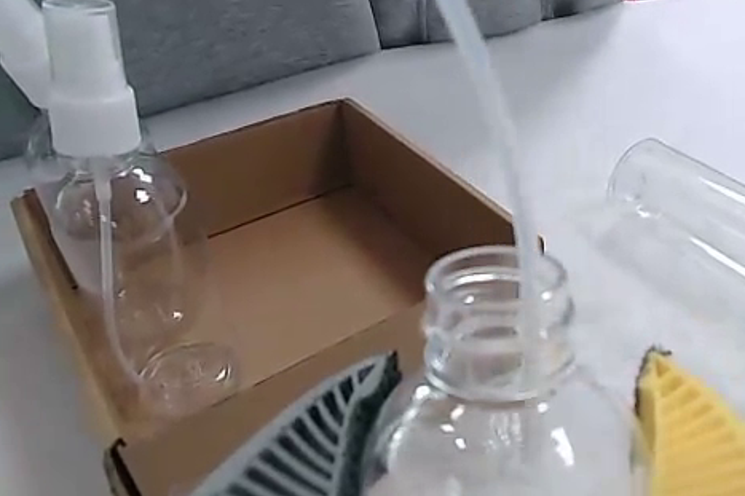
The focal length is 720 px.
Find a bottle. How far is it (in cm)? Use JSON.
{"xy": [503, 464], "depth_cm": 10.0}
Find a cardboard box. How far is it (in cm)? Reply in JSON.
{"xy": [331, 214], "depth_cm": 36.7}
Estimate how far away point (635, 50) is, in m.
0.53
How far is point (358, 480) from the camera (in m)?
0.09
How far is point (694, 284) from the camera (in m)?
0.32
